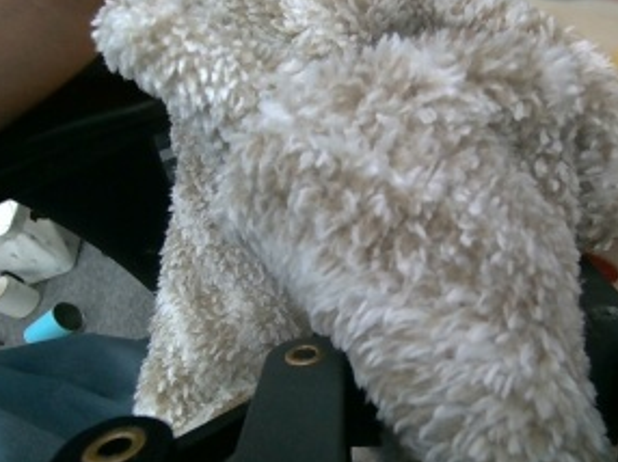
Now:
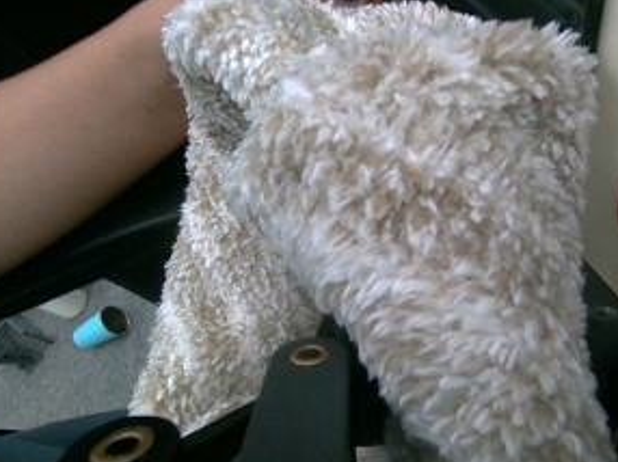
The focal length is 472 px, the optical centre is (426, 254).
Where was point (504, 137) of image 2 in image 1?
moved
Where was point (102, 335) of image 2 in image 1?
[56, 333]
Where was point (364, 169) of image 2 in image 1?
moved
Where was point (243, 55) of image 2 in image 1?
moved
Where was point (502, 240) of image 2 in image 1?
moved
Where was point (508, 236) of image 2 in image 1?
moved
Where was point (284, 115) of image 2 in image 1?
moved
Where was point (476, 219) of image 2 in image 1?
moved
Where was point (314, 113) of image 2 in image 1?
moved
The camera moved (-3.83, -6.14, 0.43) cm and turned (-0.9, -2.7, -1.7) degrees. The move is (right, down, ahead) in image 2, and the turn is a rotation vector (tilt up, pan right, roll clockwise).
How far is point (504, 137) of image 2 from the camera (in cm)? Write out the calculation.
Same point in image 1: it moved, so can't triangulate
Depth ≈ 7.6 cm
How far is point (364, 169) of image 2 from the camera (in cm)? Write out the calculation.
Same point in image 1: it moved, so can't triangulate
Depth ≈ 7.3 cm
